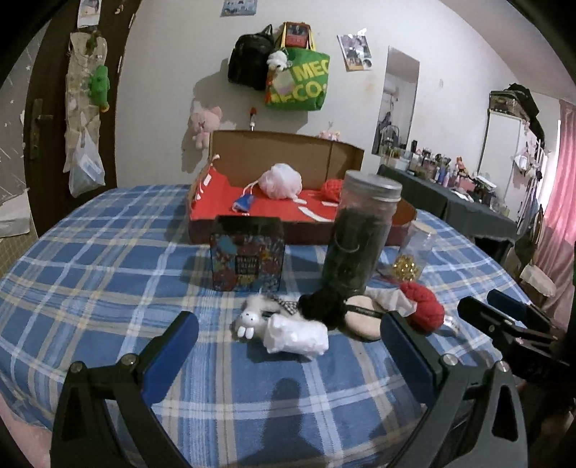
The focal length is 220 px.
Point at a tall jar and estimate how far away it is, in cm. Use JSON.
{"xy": [370, 197], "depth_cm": 17.3}
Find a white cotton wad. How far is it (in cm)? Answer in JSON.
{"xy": [287, 333], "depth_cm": 14.6}
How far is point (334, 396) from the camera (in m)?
0.132
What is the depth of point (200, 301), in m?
0.195
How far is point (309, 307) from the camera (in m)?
0.186
